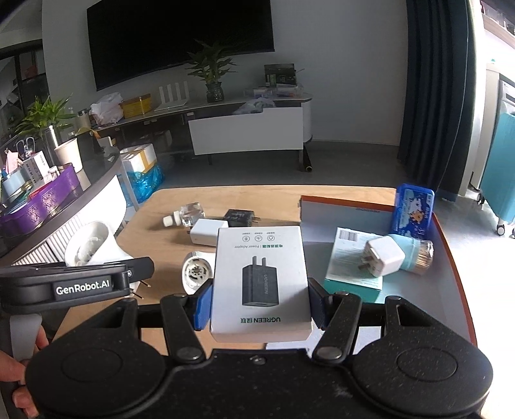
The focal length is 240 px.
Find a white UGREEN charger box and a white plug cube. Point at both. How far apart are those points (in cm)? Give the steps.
White UGREEN charger box: at (261, 277), depth ≈ 12.3 cm
White plug cube: at (383, 256), depth ≈ 23.7 cm
Gap in the image plane ≈ 13.4 cm
Depth gap = 23.7 − 12.3 = 11.4 cm
Total distance = √(gap in the image plane² + depth gap²) = √(13.4² + 11.4²) = 17.6 cm
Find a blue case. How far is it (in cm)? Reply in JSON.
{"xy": [414, 213], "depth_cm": 29.2}
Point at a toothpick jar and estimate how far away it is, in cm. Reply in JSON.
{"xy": [418, 255], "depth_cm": 25.4}
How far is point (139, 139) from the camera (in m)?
1.356
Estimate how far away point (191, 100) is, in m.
1.389
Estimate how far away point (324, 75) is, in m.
1.252
